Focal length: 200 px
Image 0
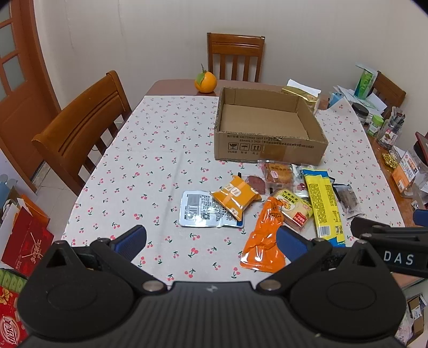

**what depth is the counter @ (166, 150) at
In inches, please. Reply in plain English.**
It's about 18.6in away.

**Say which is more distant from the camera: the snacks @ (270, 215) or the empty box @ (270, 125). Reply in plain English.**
The empty box lies farther out.

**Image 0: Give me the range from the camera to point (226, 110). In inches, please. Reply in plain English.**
22.4in.

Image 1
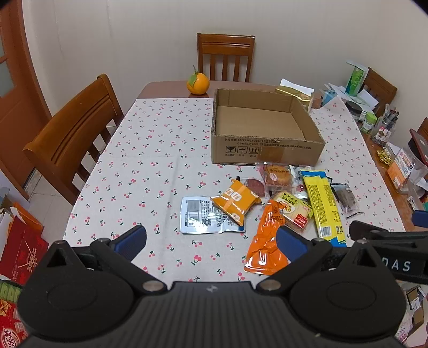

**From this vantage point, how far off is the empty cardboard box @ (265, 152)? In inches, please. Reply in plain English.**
Close to 16.3in.

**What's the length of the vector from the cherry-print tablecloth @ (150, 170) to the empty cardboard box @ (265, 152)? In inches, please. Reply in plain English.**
Just about 10.0in.

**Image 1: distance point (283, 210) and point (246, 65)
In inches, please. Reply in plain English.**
Approximately 49.1in.

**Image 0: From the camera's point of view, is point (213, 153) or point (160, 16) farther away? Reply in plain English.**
That's point (160, 16).

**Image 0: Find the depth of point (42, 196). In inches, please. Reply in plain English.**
It's about 50.7in away.

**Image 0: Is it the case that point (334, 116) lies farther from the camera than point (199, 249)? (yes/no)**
yes

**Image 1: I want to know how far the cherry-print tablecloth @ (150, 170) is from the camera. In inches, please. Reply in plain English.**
It's 16.9in away.

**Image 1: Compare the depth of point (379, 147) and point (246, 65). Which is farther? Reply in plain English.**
Point (246, 65) is the more distant one.

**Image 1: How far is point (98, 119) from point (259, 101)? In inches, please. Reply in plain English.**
About 20.3in apart.

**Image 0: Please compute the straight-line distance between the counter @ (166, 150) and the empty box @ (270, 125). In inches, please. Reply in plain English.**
Roughly 11.4in.

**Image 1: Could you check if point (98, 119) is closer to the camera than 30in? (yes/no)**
yes

